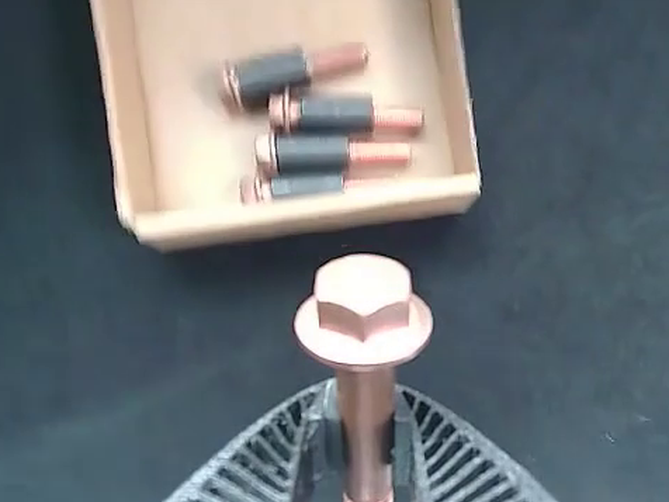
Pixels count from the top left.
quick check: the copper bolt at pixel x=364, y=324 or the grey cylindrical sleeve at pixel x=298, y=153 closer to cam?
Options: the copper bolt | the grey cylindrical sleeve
the copper bolt

